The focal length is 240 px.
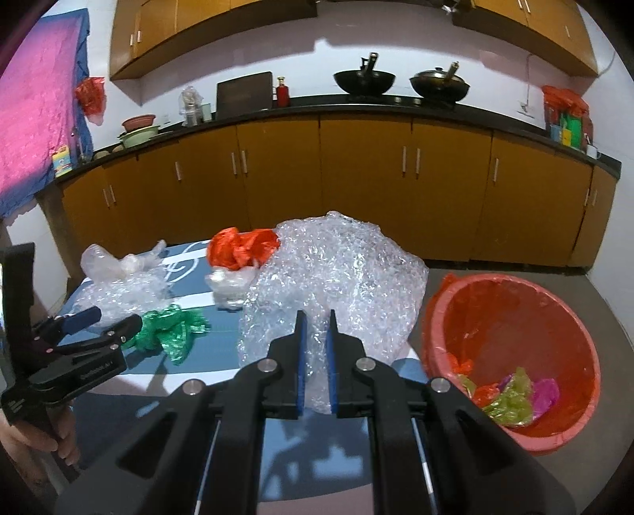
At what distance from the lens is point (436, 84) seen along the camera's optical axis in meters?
0.824

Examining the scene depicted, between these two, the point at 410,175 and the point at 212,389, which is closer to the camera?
the point at 212,389

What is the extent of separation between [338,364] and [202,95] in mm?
1979

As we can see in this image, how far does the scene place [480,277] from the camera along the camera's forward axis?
0.301 m

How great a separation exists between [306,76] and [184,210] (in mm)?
1118

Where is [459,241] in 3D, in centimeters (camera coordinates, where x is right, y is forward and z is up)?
(69.4, 102.7, 8.4)

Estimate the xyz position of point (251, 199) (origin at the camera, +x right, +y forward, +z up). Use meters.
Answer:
(-0.311, 1.133, 0.287)

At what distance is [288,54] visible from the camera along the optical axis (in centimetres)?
114.4

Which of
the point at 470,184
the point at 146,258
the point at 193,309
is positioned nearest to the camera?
the point at 193,309

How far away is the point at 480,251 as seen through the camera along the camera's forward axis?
3.365ft

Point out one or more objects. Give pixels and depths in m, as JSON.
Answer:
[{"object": "red bin", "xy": [511, 356], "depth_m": 0.300}, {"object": "big bubble wrap sheet", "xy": [337, 277], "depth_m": 0.132}]

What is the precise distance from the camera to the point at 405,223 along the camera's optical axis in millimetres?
1047

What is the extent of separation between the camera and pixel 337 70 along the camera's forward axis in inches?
45.63

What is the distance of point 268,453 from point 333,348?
131 millimetres

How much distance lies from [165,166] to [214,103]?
2.142ft

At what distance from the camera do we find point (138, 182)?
1.160m

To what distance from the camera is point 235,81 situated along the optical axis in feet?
4.118

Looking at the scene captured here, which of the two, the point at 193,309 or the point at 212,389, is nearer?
the point at 212,389
